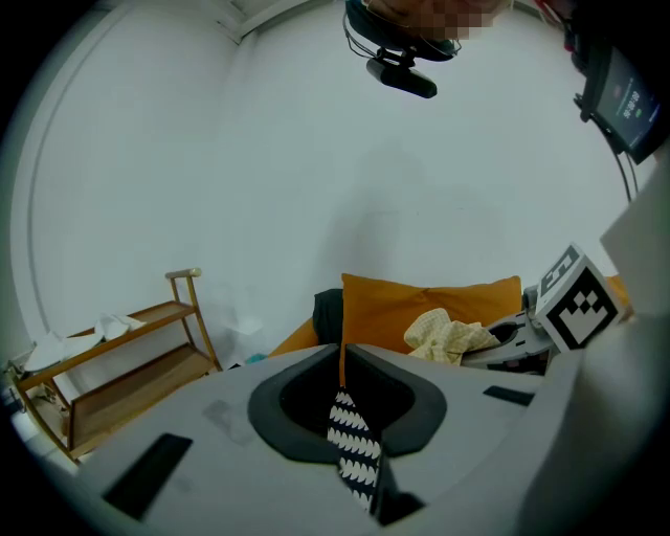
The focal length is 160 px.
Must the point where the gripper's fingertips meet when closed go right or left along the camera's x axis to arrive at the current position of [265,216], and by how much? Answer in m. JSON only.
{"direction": "left", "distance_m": 0.322}

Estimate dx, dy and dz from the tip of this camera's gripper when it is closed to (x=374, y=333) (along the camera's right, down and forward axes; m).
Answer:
(0.081, 0.105, 0.246)

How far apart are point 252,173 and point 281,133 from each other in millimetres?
223

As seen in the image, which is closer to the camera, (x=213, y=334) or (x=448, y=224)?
(x=448, y=224)

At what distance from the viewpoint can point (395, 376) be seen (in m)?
0.07

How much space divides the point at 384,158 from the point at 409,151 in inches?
3.56

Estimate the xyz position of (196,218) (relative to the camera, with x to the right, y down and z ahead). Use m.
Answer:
(-0.720, -0.252, 0.633)

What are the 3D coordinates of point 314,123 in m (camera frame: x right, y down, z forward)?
(-0.090, -0.585, 0.504)

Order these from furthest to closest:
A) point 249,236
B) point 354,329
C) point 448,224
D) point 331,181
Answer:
point 249,236, point 331,181, point 448,224, point 354,329

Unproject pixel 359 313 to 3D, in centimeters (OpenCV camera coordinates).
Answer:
(5.7, 11.5, 38.1)

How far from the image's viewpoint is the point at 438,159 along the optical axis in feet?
1.35

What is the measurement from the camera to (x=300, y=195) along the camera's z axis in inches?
22.70

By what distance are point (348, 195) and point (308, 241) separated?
0.23m

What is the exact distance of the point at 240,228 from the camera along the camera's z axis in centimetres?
69.9

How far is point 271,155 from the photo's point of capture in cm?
58.2

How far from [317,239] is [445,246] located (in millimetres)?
446

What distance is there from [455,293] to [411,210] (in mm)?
290

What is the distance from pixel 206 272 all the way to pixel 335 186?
2.600 feet

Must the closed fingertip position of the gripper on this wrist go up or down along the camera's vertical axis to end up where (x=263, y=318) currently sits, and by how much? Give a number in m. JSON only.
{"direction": "down", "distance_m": 0.210}

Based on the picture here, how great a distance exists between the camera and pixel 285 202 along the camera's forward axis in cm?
60.3

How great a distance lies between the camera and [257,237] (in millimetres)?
675

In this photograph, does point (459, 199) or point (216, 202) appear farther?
point (216, 202)

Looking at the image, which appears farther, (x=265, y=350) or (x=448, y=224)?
(x=265, y=350)

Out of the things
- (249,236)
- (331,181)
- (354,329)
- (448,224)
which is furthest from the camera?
(249,236)

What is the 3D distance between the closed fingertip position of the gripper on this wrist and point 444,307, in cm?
33.0

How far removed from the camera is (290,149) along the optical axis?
554 mm

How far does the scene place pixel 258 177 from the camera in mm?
621
